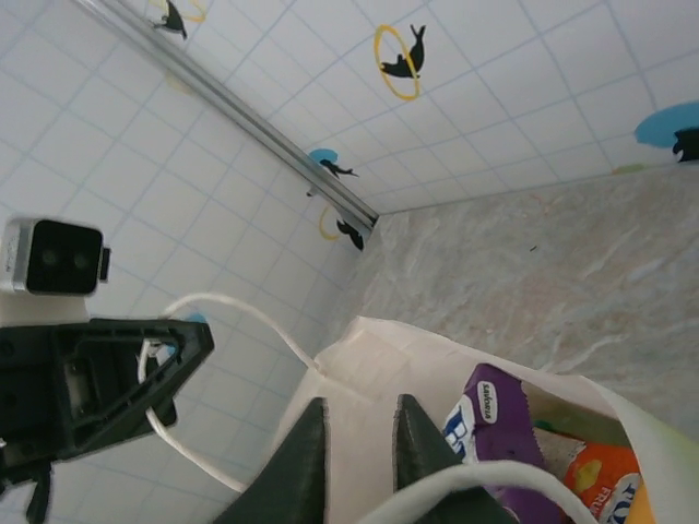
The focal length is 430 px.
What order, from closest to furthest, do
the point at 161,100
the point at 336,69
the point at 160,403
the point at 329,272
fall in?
1. the point at 160,403
2. the point at 336,69
3. the point at 161,100
4. the point at 329,272

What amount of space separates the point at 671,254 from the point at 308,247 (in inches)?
23.28

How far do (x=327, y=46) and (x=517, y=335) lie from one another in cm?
42.3

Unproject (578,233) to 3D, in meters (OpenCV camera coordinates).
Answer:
(0.257, -0.034, 0.487)

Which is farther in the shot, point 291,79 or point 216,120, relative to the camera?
point 216,120

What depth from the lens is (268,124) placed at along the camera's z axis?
764 mm

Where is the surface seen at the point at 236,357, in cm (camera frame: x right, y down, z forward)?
(-20.8, 16.9, 75.8)

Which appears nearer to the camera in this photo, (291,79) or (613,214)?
(613,214)

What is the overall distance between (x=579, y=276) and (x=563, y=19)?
254mm

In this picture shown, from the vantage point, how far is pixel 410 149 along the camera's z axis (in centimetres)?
65.7

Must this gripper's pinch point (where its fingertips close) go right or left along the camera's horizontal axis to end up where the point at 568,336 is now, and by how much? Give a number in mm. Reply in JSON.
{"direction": "right", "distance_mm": 215}

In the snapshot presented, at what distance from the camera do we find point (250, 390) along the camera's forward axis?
77.2 centimetres

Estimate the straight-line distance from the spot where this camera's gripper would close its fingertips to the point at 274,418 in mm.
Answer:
763

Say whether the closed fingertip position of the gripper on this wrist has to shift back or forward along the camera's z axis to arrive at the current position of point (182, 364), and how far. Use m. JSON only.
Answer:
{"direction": "forward", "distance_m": 0.110}

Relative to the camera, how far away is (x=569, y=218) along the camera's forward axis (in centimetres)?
50.7

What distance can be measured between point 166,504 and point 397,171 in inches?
26.27

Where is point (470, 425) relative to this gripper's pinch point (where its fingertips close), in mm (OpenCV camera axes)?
(55, 44, 112)

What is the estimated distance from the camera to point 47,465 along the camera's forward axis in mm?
205

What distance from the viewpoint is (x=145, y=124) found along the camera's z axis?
67.6 cm

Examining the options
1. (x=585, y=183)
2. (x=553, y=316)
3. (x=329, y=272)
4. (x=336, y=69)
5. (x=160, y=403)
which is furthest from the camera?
(x=329, y=272)

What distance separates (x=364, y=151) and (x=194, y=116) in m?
0.293

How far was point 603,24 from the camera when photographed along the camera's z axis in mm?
377

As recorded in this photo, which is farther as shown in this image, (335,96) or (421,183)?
(421,183)

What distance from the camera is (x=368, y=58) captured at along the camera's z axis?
533 millimetres

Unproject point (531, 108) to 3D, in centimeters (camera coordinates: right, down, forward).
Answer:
(20.6, -17.9, 49.2)

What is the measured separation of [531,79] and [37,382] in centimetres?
49.9

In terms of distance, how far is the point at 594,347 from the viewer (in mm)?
403
